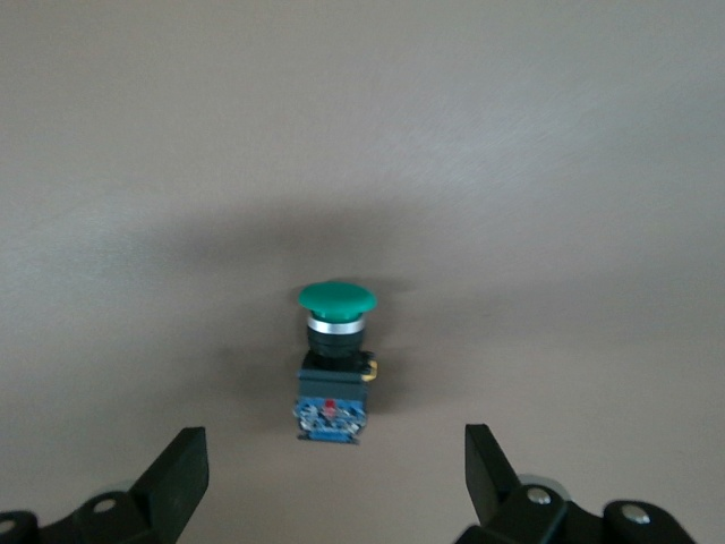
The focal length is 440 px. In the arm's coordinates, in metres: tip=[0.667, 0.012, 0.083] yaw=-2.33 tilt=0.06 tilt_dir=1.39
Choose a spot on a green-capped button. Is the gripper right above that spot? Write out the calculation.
Green-capped button: pixel (333, 300)
Going straight down, the gripper lands at: (347, 378)
Error right in the image ~ -0.007 m
Error up in the image ~ 0.039 m
Image right, in the arm's axes = (cos(yaw), sin(yaw)) = (cos(-2.33), sin(-2.33)) = (-0.688, -0.725)
Image up, in the arm's axes = (-sin(yaw), cos(yaw)) = (0.725, -0.688)
Move = error right * image right + error up * image up = -0.007 * (-0.688, -0.725) + 0.039 * (0.725, -0.688) = (0.033, -0.022) m
New position = tip + move = (0.667, 0.012) + (0.033, -0.022) = (0.700, -0.010) m
Distance to move = sqrt(0.033**2 + (-0.022)**2) = 0.040 m
Lined up (within 0.02 m)? 0.040 >= 0.02, so no
